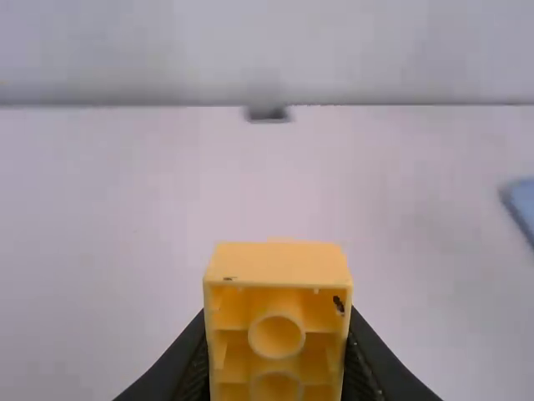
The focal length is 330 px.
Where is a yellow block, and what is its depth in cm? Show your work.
Location: (276, 261)
Opposite edges: (204, 320), (349, 320)
Span in pixels = 349 - 204 = 145 px
Physical span ~ 3.2 cm
Depth = focal length * physical span / span in pixels = 330 * 3.2 / 145 = 7.3 cm
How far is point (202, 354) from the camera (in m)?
0.069
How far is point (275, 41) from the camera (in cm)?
37.5
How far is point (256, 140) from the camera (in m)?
0.390
